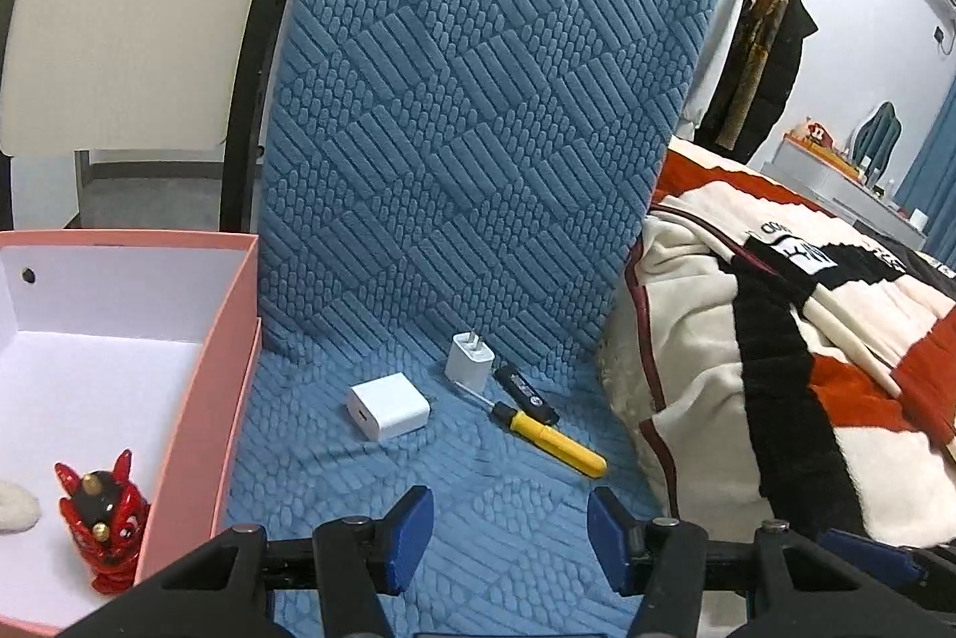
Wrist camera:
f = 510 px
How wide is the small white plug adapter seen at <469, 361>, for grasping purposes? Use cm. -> 4.2 centimeters, roughly.
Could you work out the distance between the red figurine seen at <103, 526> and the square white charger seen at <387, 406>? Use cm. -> It's about 24.6 centimeters.
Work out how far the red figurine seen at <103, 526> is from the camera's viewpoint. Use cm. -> Around 19.2 centimeters.
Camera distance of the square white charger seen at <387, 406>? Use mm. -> That's 402 millimeters.
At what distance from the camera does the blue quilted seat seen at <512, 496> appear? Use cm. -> Looks like 40.2 centimeters.
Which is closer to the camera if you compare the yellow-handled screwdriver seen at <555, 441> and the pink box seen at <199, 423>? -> I'd say the pink box.
